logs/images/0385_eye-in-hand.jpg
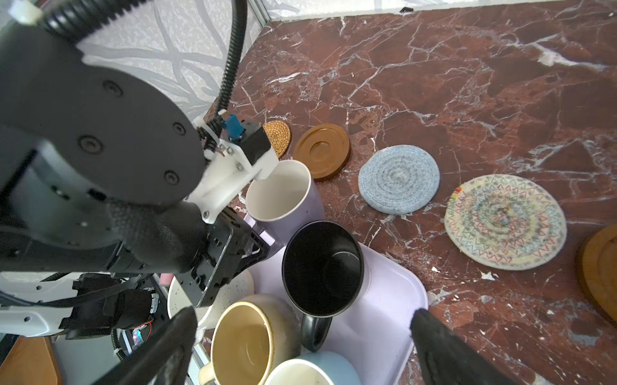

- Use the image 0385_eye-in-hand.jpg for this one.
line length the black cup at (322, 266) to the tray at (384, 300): 3.4 in
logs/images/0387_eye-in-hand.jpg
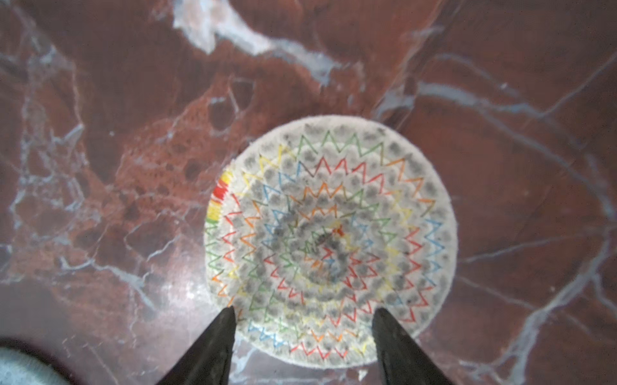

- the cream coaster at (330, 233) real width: 3.9 in
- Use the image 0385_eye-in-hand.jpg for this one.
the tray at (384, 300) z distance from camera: 10.7 in
